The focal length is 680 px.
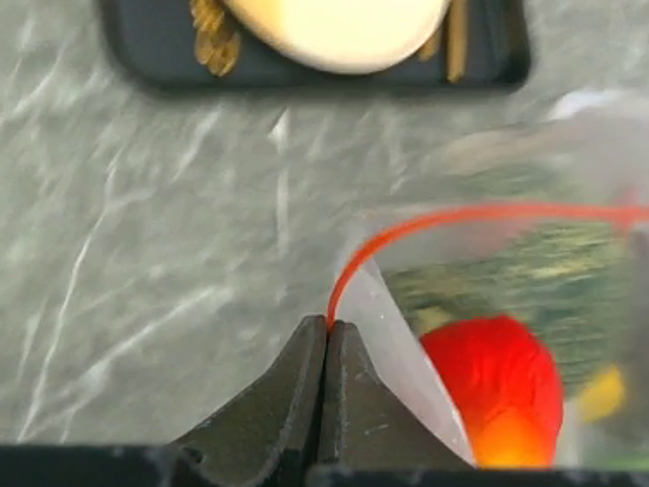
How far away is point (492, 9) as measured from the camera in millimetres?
556

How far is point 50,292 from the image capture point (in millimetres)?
372

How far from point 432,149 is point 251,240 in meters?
0.168

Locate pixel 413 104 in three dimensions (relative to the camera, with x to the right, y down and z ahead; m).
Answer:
(0.068, -0.105, 0.509)

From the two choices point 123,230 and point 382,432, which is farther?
point 123,230

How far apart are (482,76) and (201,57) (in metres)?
0.237

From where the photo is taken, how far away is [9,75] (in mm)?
373

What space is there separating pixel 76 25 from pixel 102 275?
14.3 centimetres

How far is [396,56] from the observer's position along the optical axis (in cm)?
48.9

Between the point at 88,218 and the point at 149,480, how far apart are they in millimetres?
373

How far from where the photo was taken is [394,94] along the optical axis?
1.627ft

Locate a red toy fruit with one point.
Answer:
(492, 389)

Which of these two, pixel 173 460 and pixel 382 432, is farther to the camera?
pixel 382 432

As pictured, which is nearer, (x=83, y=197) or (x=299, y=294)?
(x=83, y=197)

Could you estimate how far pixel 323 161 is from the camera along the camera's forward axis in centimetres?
46.5

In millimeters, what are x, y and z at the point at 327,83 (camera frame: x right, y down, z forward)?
(2, -109, 466)

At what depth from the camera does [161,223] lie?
0.406 m

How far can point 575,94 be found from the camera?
596 millimetres
